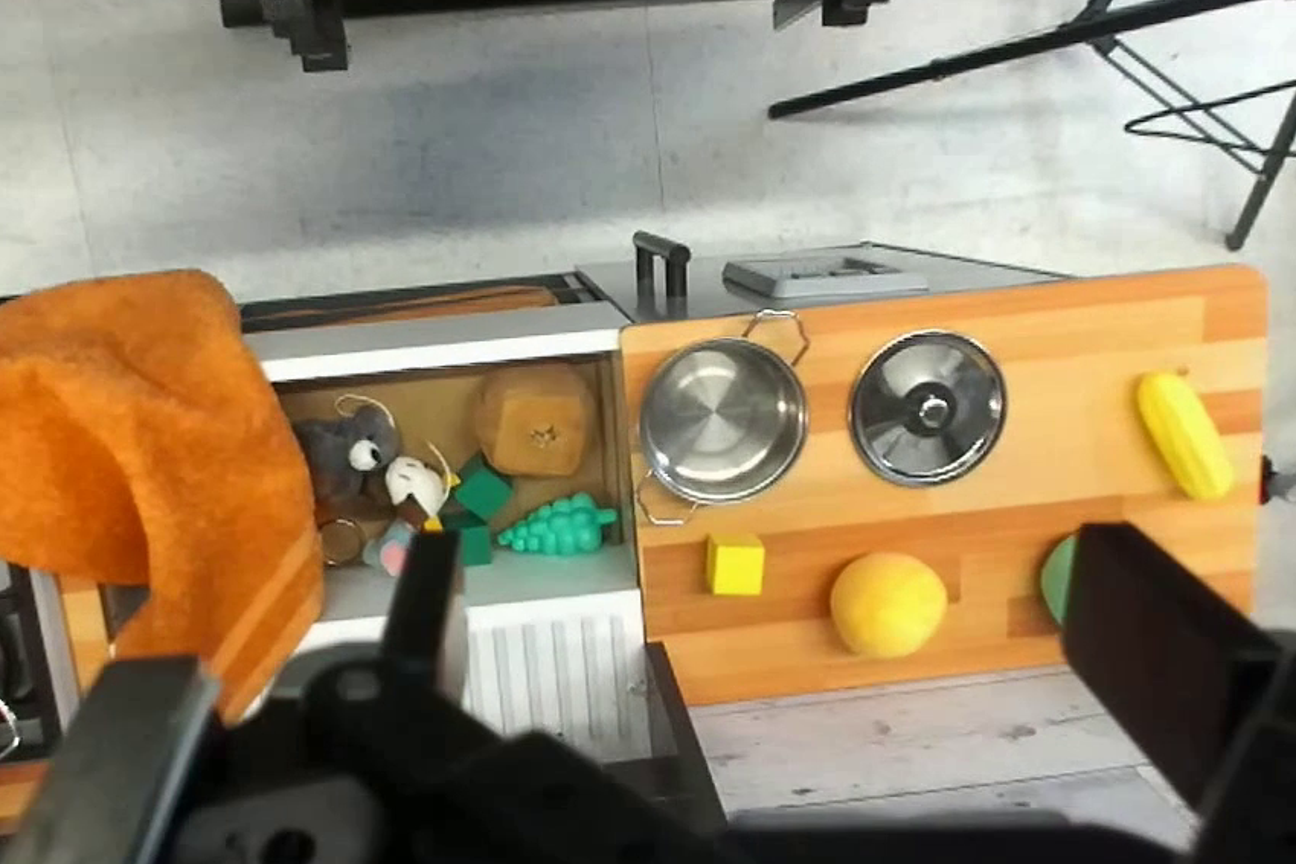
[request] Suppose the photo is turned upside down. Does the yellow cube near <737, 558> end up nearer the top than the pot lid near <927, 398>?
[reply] yes
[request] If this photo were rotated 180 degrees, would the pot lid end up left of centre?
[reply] yes
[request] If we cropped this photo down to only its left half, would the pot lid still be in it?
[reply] no
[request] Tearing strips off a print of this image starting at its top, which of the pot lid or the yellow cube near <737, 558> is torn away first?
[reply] the pot lid
